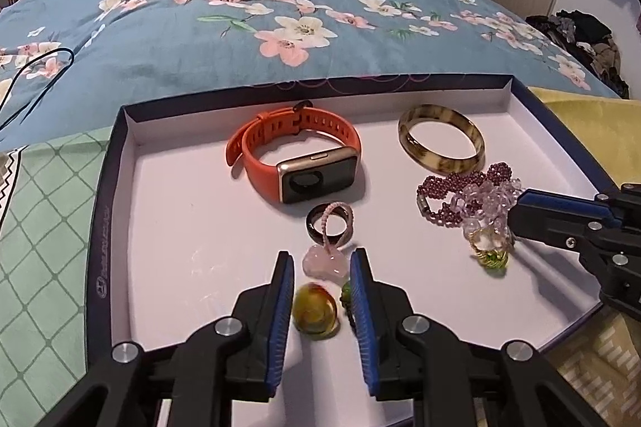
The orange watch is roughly seven centimetres across.
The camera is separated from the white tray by sixteen centimetres.
